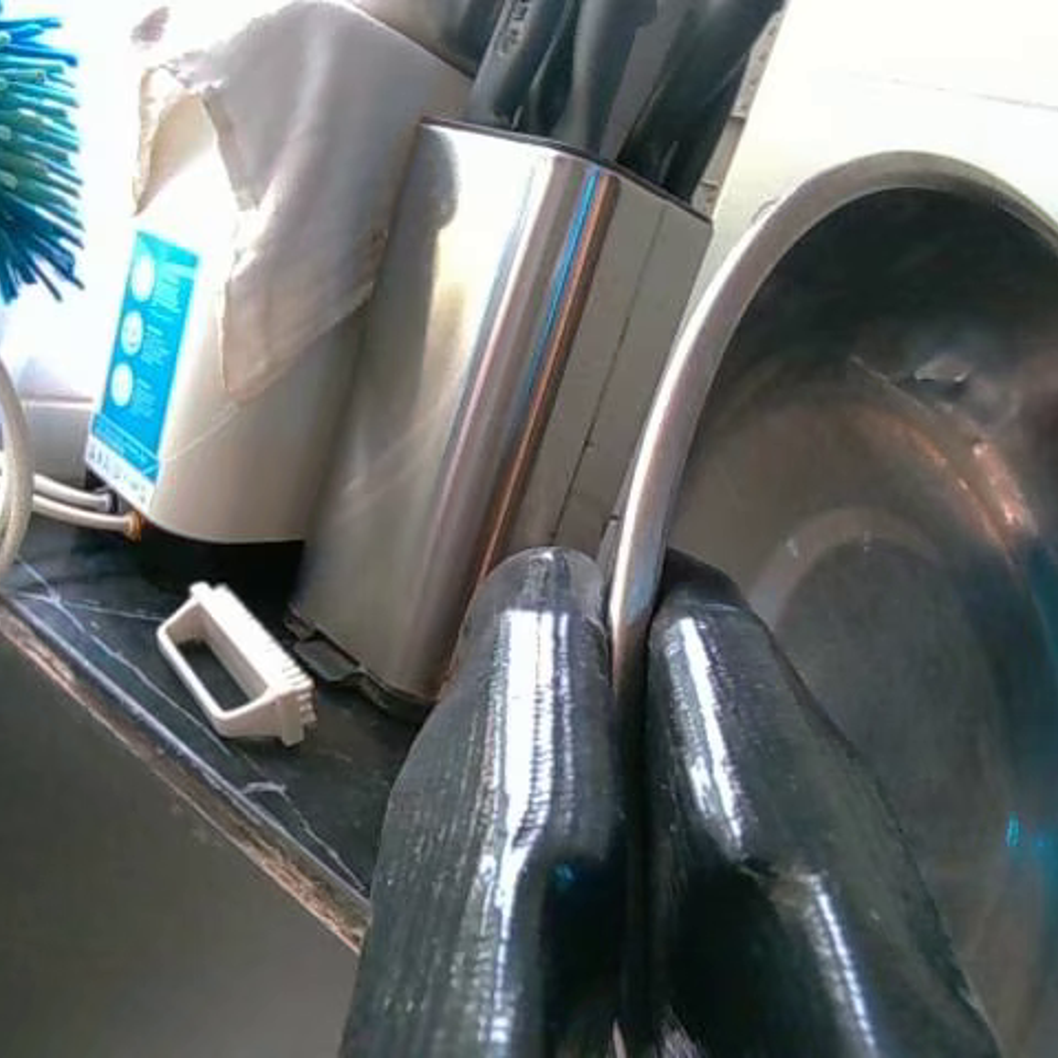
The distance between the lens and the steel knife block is 14 inches.
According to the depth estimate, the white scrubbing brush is 13 inches from the camera.
